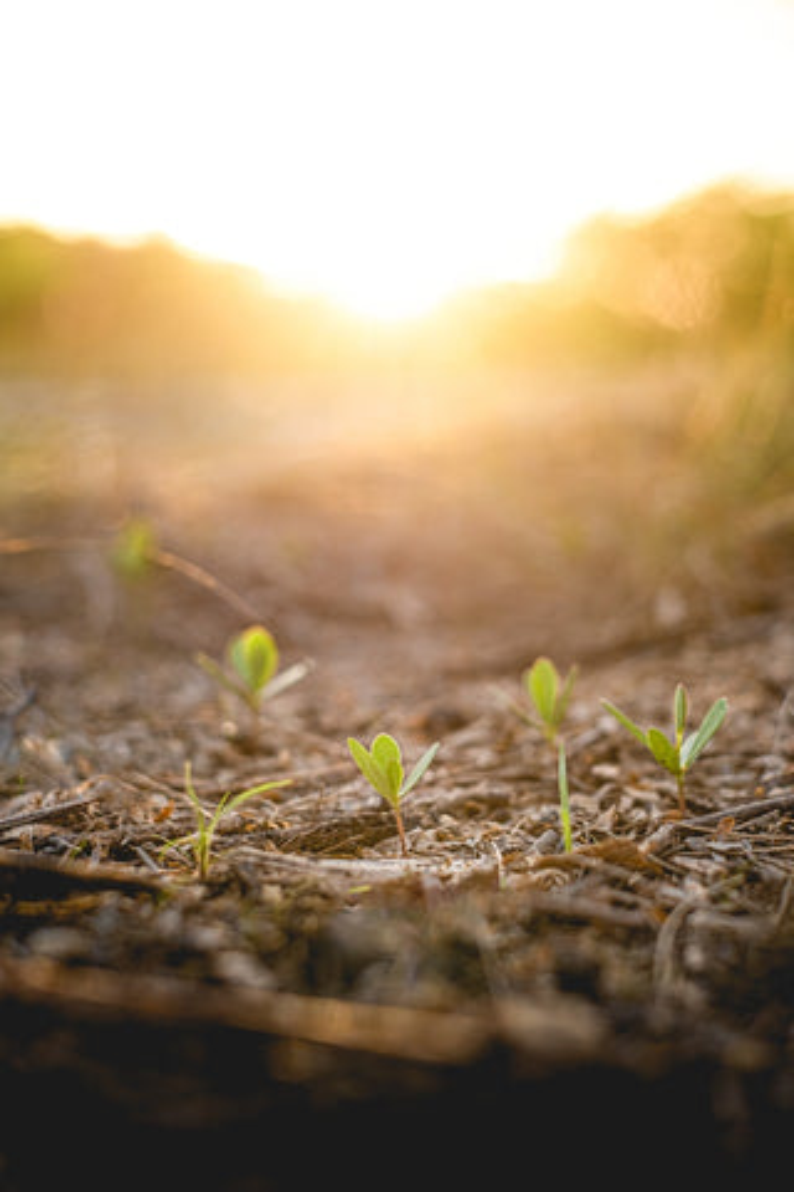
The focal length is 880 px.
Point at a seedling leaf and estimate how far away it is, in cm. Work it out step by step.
Pixel: (703, 733)
Edge pixels: (683, 768), (725, 699)
Size in pixels = √((725 - 683)² + (768 - 699)²) = 81 px
Actual size ≈ 1.9 cm
Depth = focal length × actual size / size in pixels = 880 × 1.9 / 81 = 20.6 cm
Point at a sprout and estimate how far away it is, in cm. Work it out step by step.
Pixel: (678, 743)
Edge pixels: (604, 706), (705, 746)
Size in pixels = √((705 - 604)² + (746 - 706)²) = 109 px
Actual size ≈ 2.6 cm
Depth = focal length × actual size / size in pixels = 880 × 2.6 / 109 = 21.0 cm
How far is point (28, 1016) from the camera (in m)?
0.145
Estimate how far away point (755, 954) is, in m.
0.166
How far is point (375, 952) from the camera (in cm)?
16.6
